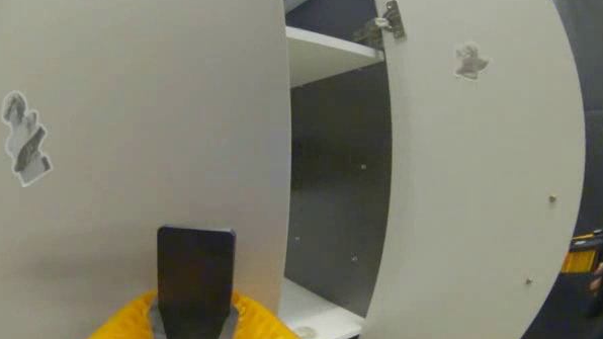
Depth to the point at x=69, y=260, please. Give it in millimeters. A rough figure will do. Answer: 122 mm
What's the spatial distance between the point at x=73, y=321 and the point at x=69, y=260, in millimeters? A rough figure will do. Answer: 44 mm
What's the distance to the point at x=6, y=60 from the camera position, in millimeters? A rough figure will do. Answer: 94 mm
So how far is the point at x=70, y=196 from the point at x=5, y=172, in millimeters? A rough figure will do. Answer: 36 mm
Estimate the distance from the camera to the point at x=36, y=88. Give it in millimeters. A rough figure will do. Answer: 106 mm
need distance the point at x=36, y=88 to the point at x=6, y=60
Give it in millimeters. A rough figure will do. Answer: 25 mm
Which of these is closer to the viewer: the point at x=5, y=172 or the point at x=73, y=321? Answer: The point at x=5, y=172
